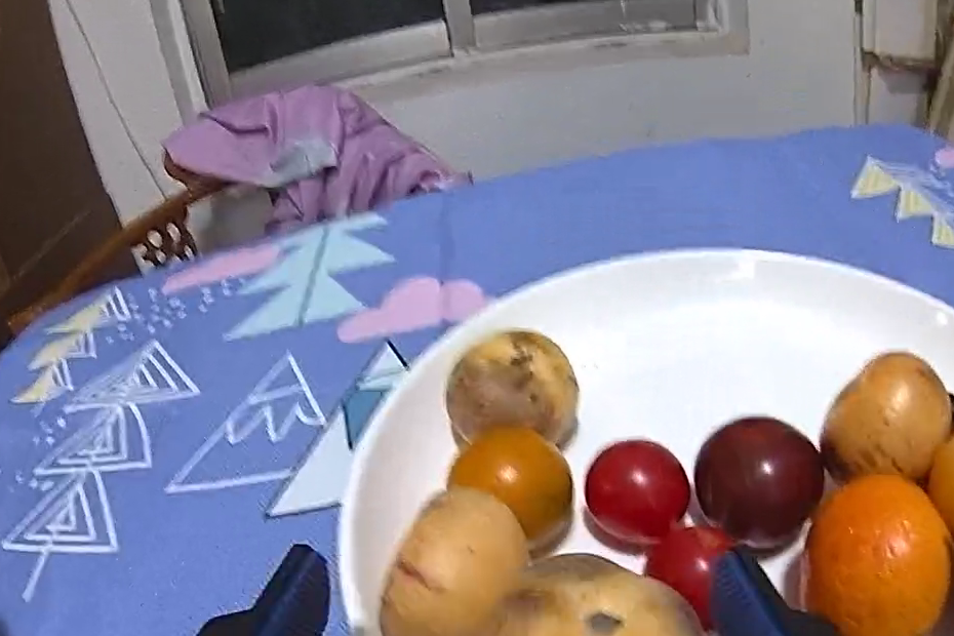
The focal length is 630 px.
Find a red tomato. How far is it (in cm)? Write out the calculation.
Location: (639, 494)
Edge pixels: (599, 529), (670, 453)
Apparent span = √((670 − 599)² + (529 − 453)²) = 104 px
Actual span ≈ 3.1 cm
Distance = focal length × actual span / apparent span = 630 × 3.1 / 104 = 18.8 cm
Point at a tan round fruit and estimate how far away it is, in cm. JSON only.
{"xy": [463, 554], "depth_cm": 13.9}
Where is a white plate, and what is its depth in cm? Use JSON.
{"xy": [673, 342], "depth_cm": 26.4}
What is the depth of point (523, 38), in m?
1.17
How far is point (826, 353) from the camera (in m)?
0.25
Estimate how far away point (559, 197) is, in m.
0.41
